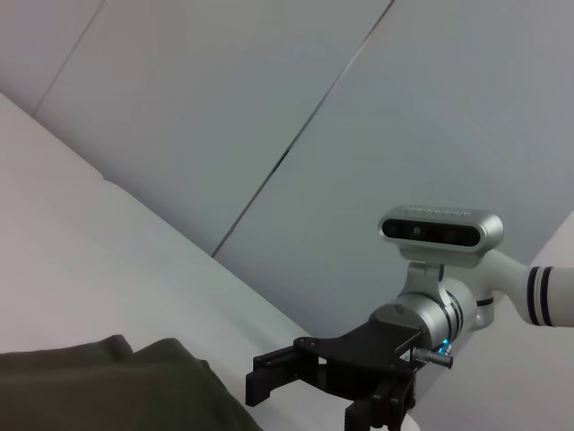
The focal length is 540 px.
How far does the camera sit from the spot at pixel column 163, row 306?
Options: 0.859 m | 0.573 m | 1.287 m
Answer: 0.573 m
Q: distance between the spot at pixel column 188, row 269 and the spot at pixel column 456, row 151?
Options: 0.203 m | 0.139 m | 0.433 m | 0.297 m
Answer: 0.433 m
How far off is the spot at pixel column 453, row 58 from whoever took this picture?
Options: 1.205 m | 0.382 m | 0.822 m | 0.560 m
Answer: 0.822 m
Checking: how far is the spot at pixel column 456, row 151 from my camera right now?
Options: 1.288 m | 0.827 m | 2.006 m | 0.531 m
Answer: 0.827 m
